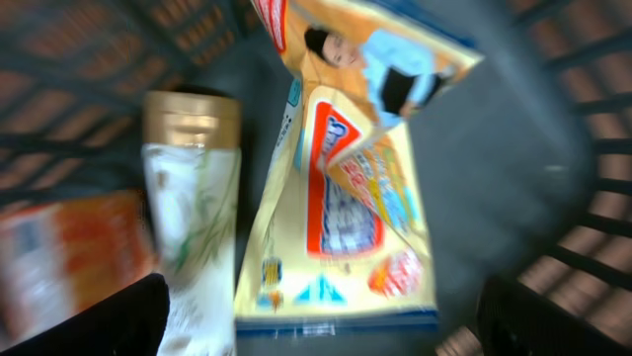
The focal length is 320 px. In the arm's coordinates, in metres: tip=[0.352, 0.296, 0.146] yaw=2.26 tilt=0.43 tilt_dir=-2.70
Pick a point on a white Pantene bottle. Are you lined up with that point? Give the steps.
White Pantene bottle: at (192, 153)
Going straight down, the gripper lands at: (299, 234)
Error right in the picture ≈ -0.053 m
Error up in the picture ≈ 0.042 m
Picture right, in the arm's axes = (cos(yaw), sin(yaw)) = (cos(2.26), sin(2.26)) = (-0.636, 0.772)
Picture up, in the arm's axes = (-sin(yaw), cos(yaw)) = (-0.772, -0.636)
Move = error right * picture right + error up * picture up = -0.053 * (-0.636, 0.772) + 0.042 * (-0.772, -0.636) = (0.001, -0.068) m
New position = tip + move = (0.352, 0.296) + (0.001, -0.068) = (0.353, 0.228) m
Distance to move = sqrt(0.001^2 + (-0.068)^2) = 0.068 m
Lined up (within 0.02 m)? 0.068 >= 0.02, so no
